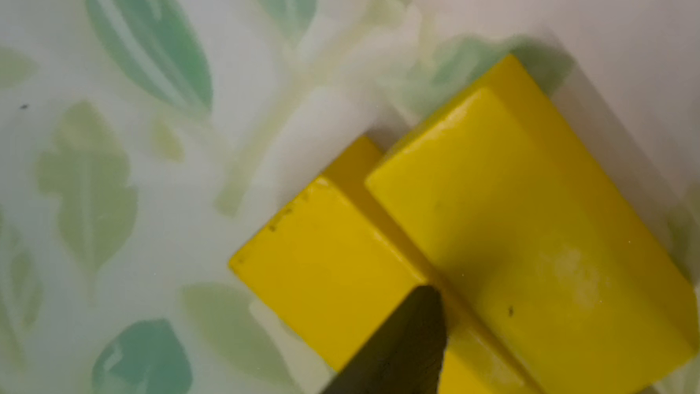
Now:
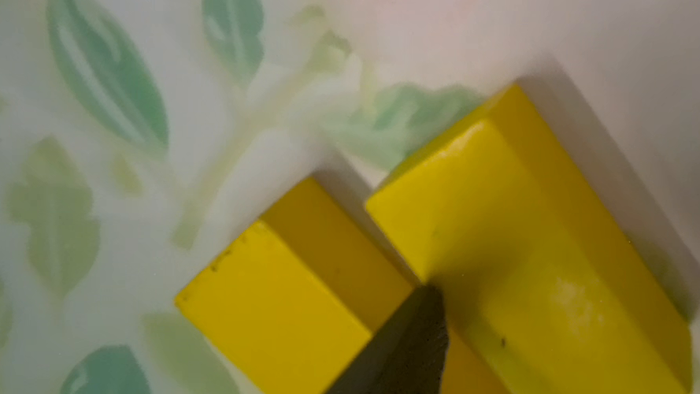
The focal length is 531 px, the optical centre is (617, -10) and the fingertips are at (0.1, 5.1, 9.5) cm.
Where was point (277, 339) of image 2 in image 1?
[334, 299]
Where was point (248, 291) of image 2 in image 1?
[307, 250]
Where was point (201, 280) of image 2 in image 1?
[257, 241]
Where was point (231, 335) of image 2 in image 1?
[290, 298]
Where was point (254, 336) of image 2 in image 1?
[315, 298]
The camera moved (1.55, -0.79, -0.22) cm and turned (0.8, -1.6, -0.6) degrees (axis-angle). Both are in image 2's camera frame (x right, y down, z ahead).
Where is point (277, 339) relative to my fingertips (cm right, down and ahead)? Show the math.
Same point in image 1: (334, 299)
Lens distortion: small
Corrected for the turn = (334, 299) rotated by (-0.8, 1.6, 0.6) degrees = (347, 302)
Parallax in x = 347 − 277 = 70 px
Pixels from centre = 347 − 617 = -270 px
Depth = (focal length × move right − pixels from centre × move ahead) / parallax = (531 × 1.55 − (-270) × (-0.22)) / 70 = (823.05 − 59.4) / 70 = 763.65 / 70 = 10.9 cm
Right of the camera ≈ -7.0 cm
Down from the camera ≈ 6.7 cm
Offset = (right, down, depth) − fingertips = (-7.0, 6.7, 10.9) − (0.1, 5.1, 9.5) = (-7.1, 1.6, 1.4) cm
Would closing now pinch that exact spot? no
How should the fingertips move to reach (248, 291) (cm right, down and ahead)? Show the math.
Same point in image 1: (307, 250)
Lens distortion: small
Corrected for the turn = (307, 250) rotated by (-0.8, 1.6, 0.6) degrees = (322, 252)
Parallax in x = 322 − 248 = 74 px
Pixels from centre = 322 − 617 = -295 px
Depth = (focal length × move right − pixels from centre × move ahead) / parallax = (531 × 1.55 − (-295) × (-0.22)) / 74 = (823.05 − 64.9) / 74 = 758.15 / 74 = 10.2 cm
Right of the camera ≈ -7.1 cm
Down from the camera ≈ 5.4 cm
Offset = (right, down, depth) − fingertips = (-7.1, 5.4, 10.2) − (0.1, 5.1, 9.5) = (-7.2, 0.3, 0.7) cm
Would closing now pinch that exact spot? no
